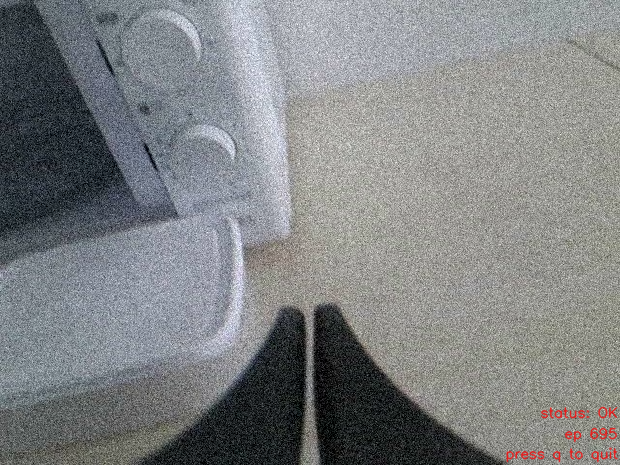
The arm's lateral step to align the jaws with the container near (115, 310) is 121 millimetres to the left.
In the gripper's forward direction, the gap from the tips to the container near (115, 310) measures 168 millimetres.
